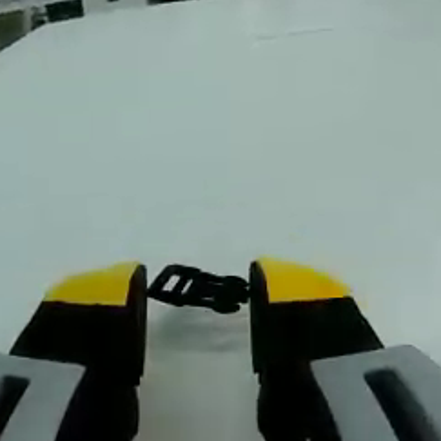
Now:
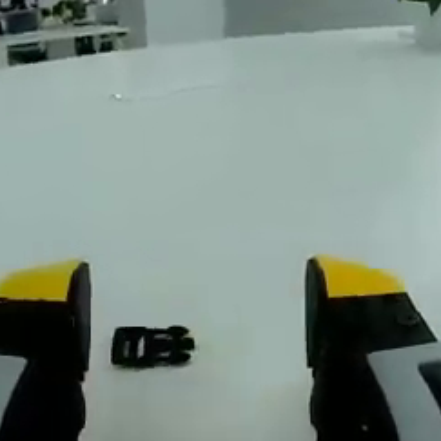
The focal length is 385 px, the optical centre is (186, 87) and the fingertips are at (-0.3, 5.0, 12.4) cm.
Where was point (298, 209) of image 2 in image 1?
[406, 170]
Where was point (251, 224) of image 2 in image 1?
[351, 179]
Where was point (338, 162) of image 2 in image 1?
out of view
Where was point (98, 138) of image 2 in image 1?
[213, 77]
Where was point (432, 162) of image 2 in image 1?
out of view
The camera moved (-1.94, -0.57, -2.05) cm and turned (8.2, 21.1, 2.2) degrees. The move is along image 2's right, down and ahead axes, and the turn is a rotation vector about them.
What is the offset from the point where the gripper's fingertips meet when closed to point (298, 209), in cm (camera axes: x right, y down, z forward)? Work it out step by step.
Same point in image 1: (406, 170)
Lens distortion: too large to triangulate
Estimated depth ~ 22.7 cm
Right of the camera ~ 7.1 cm
Down from the camera ~ 7.7 cm
From the fingertips = (right, down, depth) - fingertips = (7.1, 7.7, 22.7) - (-0.3, 5.0, 12.4) = (7.4, 2.7, 10.3) cm
Between the fingers? no
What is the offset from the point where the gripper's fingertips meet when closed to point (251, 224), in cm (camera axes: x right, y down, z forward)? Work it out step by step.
Same point in image 1: (351, 179)
Lens distortion: too large to triangulate
Estimated depth ~ 21.7 cm
Right of the camera ~ 3.9 cm
Down from the camera ~ 8.1 cm
From the fingertips = (right, down, depth) - fingertips = (3.9, 8.1, 21.7) - (-0.3, 5.0, 12.4) = (4.2, 3.1, 9.3) cm
Between the fingers? no
